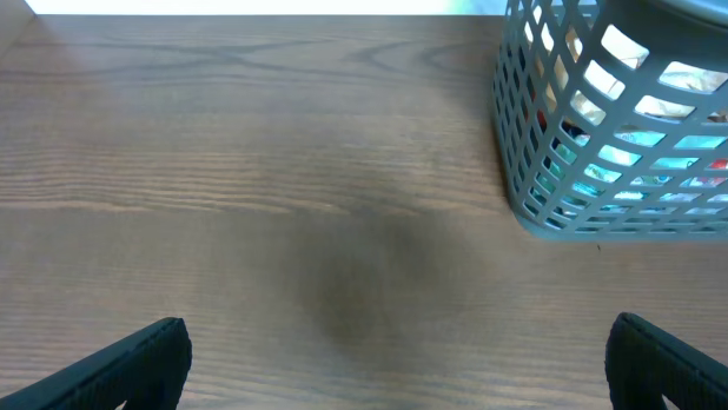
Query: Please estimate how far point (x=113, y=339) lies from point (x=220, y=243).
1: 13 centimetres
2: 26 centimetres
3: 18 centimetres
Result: 1: 13 centimetres
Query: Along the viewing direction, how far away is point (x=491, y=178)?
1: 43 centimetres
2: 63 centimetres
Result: 1: 43 centimetres
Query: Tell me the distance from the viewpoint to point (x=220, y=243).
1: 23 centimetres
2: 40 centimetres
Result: 2: 40 centimetres
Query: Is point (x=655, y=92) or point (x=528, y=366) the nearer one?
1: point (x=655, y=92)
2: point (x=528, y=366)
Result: 1: point (x=655, y=92)
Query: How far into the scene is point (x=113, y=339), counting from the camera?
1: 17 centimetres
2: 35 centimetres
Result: 2: 35 centimetres
